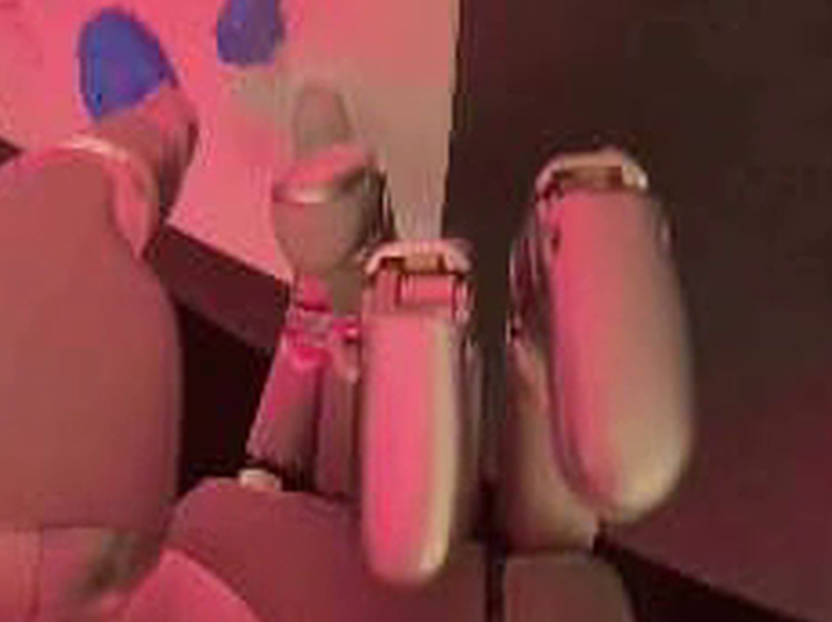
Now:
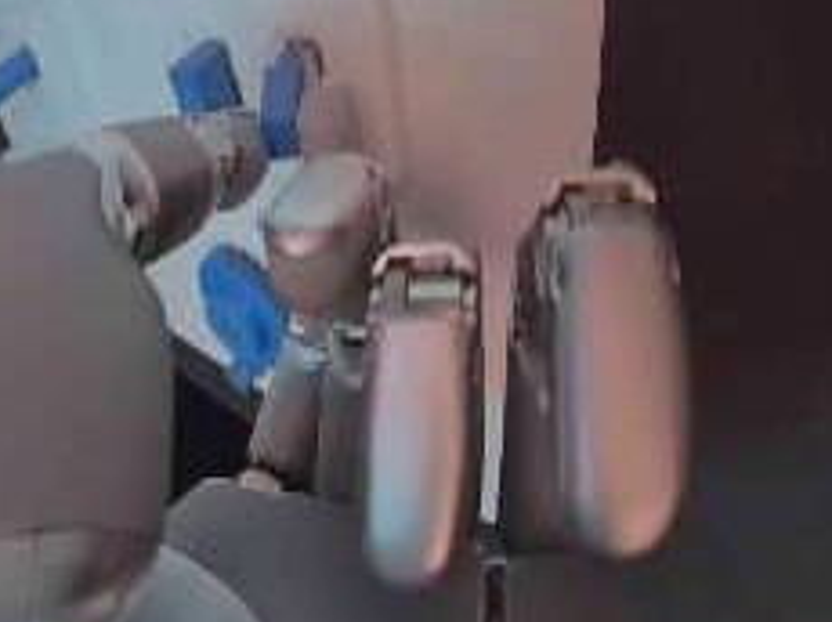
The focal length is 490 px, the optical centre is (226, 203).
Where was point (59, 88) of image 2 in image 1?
out of view
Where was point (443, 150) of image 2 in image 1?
out of view
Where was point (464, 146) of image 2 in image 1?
out of view
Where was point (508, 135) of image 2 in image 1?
out of view
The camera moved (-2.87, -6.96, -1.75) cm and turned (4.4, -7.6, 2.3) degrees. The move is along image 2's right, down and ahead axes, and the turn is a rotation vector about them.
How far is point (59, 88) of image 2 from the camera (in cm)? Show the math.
Same point in image 1: out of view, so can't triangulate
Depth ≈ 26.9 cm
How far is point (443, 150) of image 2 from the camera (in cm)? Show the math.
Same point in image 1: out of view, so can't triangulate
Depth ≈ 12.8 cm
